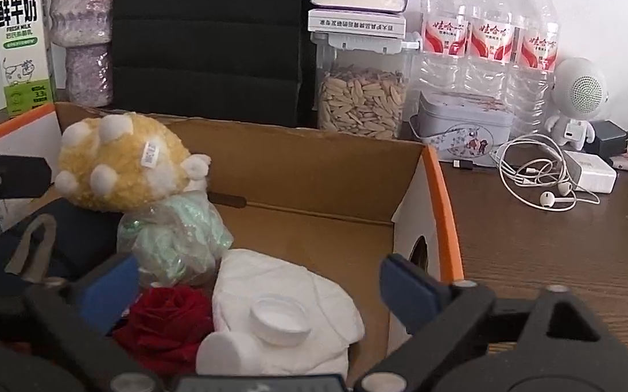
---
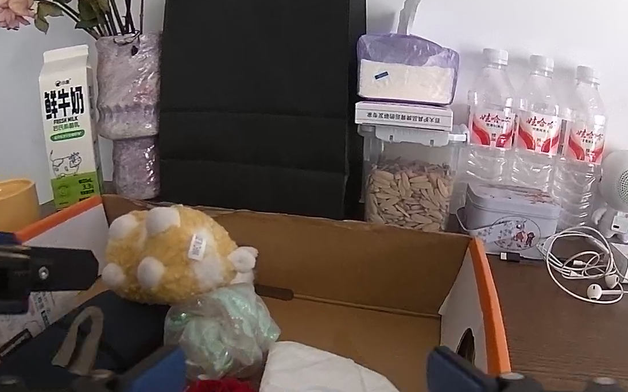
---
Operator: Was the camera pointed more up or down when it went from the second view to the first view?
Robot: down
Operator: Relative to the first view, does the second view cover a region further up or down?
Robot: up
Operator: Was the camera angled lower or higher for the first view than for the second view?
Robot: lower
